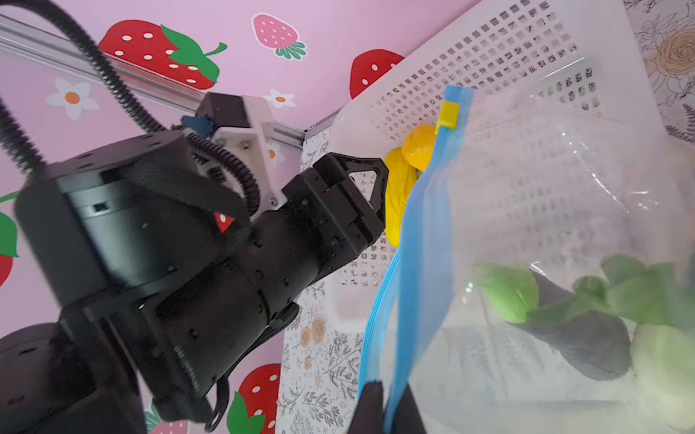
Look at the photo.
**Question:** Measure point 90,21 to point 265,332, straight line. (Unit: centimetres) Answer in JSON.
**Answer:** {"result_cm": 57.4}

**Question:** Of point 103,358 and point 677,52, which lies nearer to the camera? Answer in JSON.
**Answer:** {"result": "point 103,358"}

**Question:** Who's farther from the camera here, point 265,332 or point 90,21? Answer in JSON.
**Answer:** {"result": "point 90,21"}

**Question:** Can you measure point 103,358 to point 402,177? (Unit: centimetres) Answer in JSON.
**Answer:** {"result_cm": 35.5}

